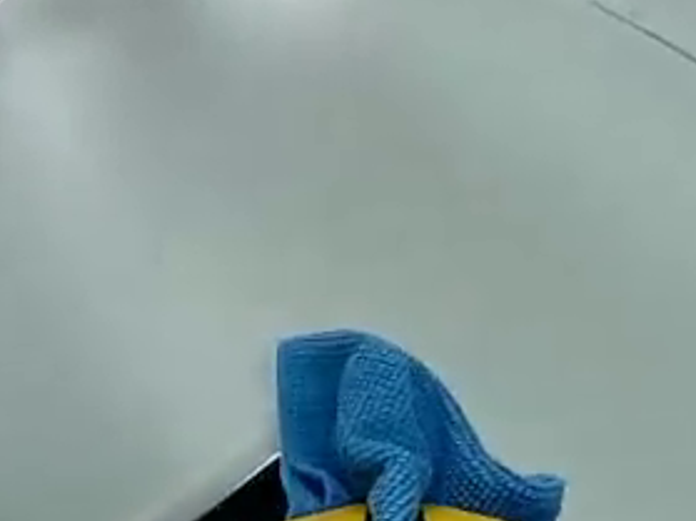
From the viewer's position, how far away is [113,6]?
1.099 feet

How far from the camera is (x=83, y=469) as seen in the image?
0.443 feet

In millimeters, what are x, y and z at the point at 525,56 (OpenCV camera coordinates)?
(102, -120, 280)

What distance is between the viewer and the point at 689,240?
0.633 feet

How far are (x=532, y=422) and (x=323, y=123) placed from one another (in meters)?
0.16

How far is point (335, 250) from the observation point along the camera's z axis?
18.7 centimetres

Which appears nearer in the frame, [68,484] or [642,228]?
[68,484]

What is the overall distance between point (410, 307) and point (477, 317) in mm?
23

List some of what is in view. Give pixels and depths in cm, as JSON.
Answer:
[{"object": "blue cleaning cloth", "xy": [387, 430], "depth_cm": 11.6}, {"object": "white desk", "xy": [362, 143], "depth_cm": 22.4}]

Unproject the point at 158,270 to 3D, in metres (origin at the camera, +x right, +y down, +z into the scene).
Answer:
(-0.068, 0.003, 0.181)

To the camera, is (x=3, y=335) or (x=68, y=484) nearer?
(x=68, y=484)

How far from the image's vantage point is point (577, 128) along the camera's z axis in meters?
0.24

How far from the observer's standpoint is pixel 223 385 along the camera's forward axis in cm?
15.4

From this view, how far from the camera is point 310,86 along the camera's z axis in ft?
0.83

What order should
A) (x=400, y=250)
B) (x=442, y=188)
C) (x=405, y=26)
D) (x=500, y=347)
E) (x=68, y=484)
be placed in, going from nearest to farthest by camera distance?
(x=68, y=484) → (x=500, y=347) → (x=400, y=250) → (x=442, y=188) → (x=405, y=26)

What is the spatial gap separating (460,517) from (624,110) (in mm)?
242

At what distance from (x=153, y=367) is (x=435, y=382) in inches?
3.49

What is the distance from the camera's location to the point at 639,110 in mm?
252
